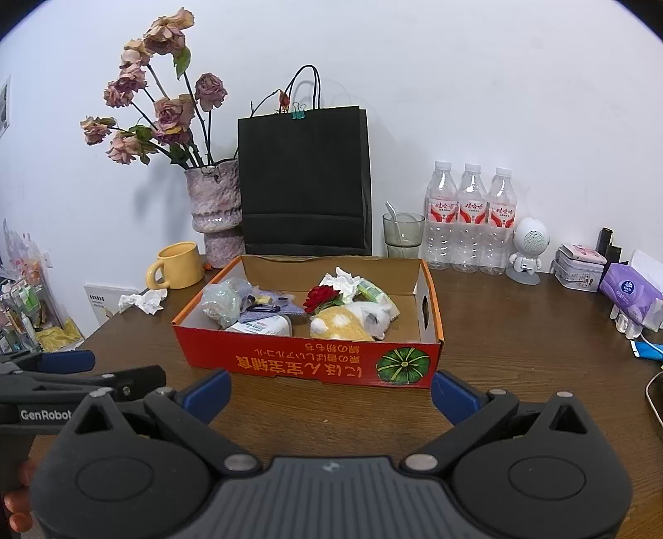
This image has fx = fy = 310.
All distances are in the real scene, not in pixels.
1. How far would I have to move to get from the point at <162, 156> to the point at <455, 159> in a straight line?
Roughly 29.2 inches.
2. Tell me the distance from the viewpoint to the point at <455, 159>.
I'd estimate 21.6 inches.
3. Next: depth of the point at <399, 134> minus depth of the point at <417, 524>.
Something like 20.2 inches.
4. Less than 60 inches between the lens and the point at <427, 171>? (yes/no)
Yes.
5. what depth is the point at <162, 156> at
That's 27.2 inches.
